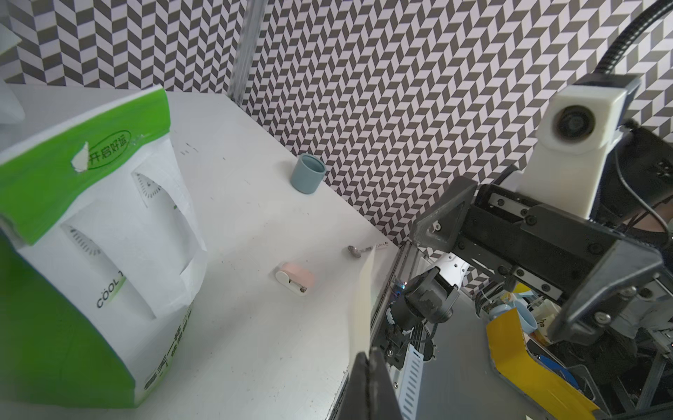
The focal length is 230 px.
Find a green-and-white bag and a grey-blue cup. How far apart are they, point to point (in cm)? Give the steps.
Green-and-white bag: at (103, 247), depth ≈ 13.7 cm
Grey-blue cup: at (309, 171), depth ≈ 58.7 cm
Gap across the image ≈ 14.1 cm
Depth gap = 58.7 - 13.7 = 45.0 cm
Straight-line distance = sqrt(gap across the image^2 + depth gap^2) = sqrt(14.1^2 + 45.0^2) = 47.2 cm
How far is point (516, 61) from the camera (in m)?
0.515
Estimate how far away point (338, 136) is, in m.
0.728
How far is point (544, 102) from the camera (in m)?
0.529
